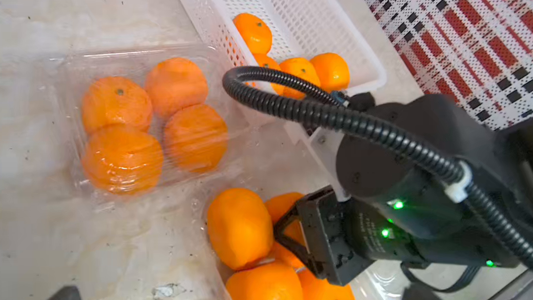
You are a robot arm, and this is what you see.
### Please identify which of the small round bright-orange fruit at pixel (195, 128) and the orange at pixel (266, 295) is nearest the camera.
The orange

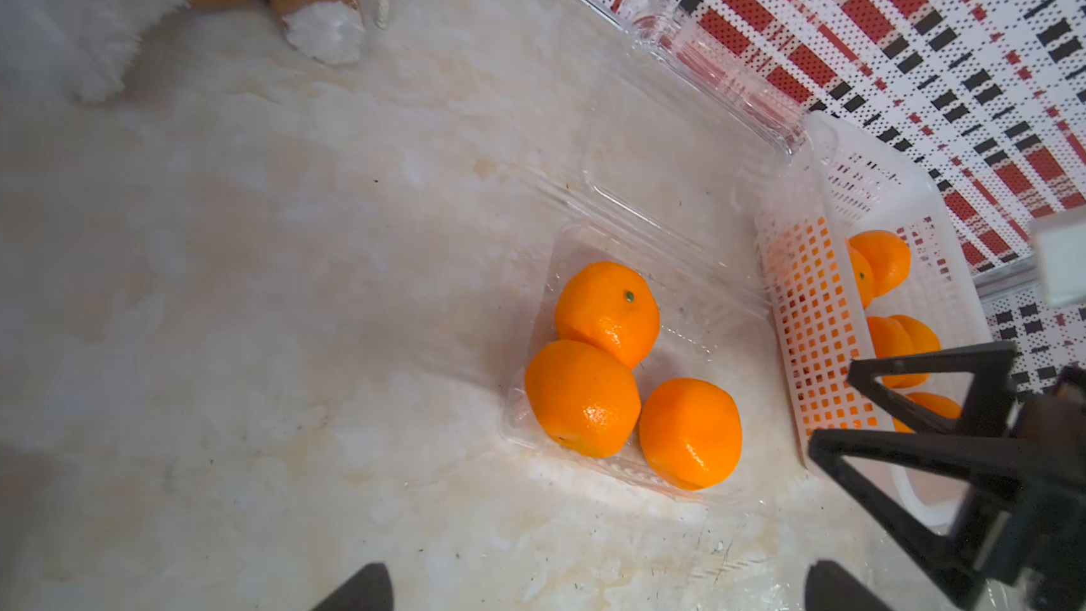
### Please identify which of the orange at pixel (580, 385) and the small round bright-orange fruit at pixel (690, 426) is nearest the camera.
The orange

